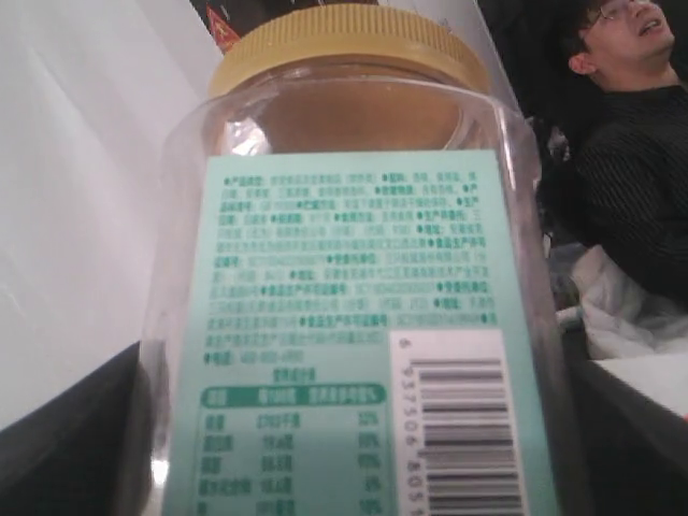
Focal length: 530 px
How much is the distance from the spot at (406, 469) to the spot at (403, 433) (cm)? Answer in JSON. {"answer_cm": 0.4}
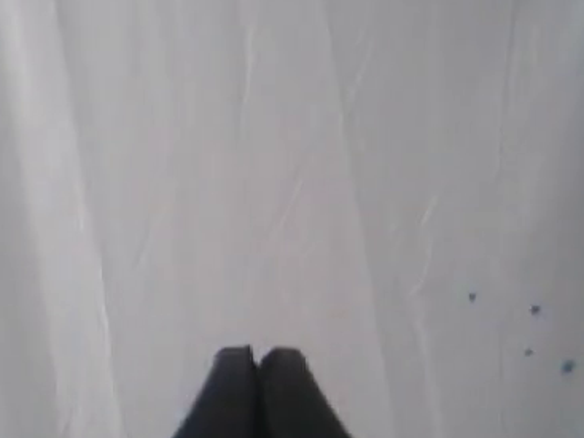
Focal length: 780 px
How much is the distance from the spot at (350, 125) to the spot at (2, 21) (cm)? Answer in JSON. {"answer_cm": 23.7}
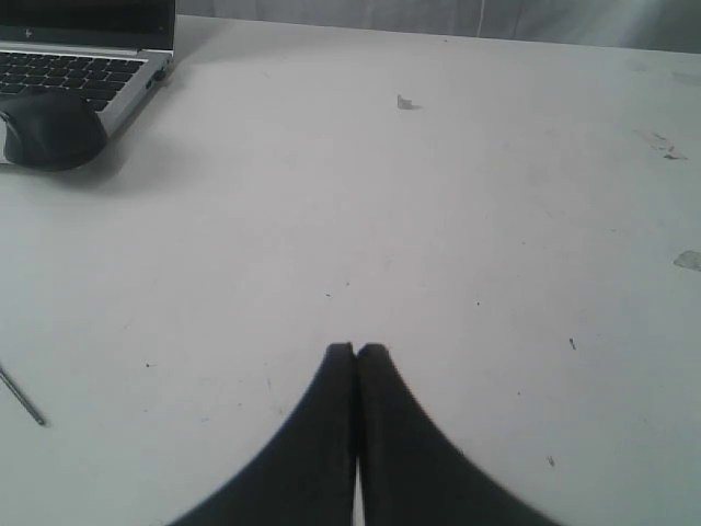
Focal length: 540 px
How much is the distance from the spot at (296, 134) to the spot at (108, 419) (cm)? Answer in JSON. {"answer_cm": 28.4}
